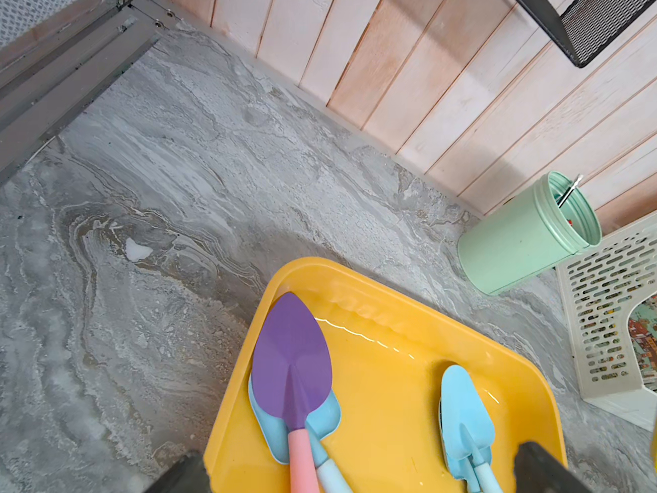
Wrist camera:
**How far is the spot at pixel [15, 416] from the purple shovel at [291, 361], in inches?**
7.1 inches.

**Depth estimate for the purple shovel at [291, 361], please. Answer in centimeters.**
29.4 centimeters.

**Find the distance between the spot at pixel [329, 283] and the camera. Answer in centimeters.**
31.8 centimeters.

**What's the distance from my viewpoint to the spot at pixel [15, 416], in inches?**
9.3 inches.

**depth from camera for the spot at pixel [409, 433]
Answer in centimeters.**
33.3 centimeters.

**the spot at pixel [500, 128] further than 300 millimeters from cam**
Yes.

